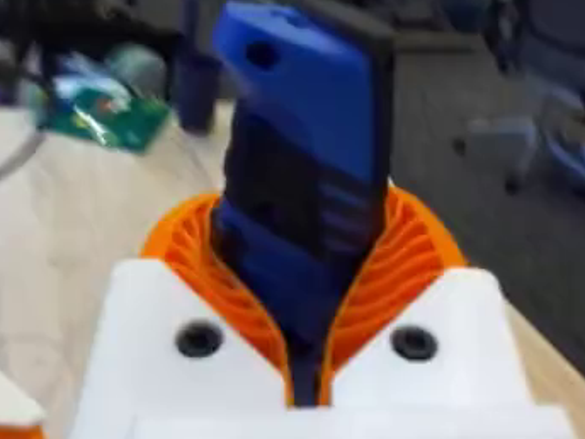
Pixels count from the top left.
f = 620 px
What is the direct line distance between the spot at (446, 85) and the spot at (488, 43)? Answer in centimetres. roughly 77.0 cm
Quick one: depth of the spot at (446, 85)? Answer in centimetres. roughly 346.5 cm
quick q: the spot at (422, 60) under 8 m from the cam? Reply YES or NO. YES
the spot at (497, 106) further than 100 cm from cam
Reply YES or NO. YES
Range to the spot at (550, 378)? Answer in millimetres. roughly 662 mm
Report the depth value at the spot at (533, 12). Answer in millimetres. roughly 2519 mm
